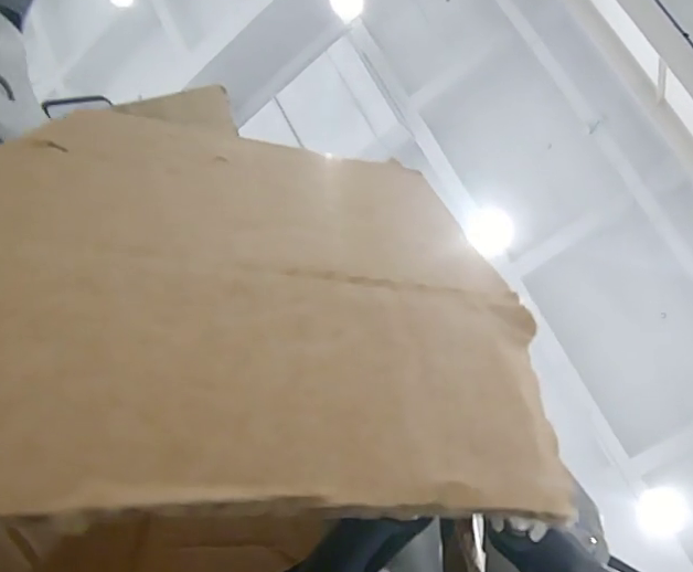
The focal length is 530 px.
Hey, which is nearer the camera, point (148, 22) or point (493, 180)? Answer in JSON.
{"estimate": "point (493, 180)"}
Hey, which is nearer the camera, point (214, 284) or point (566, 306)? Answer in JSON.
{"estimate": "point (214, 284)"}
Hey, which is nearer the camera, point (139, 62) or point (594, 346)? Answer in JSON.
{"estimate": "point (594, 346)"}
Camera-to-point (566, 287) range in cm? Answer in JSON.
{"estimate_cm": 531}
